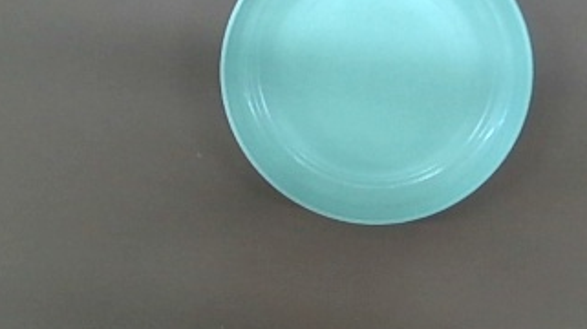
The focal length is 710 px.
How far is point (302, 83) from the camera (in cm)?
47.0
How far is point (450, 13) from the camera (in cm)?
45.5
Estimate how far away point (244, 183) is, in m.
0.495
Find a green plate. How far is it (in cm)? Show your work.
Location: (375, 63)
Opposite edges: (222, 71), (531, 71)
Apparent span = 531 - 222 = 309 px
True span ≈ 19.6 cm
Distance = focal length * true span / apparent span = 710 * 19.6 / 309 = 45.0 cm
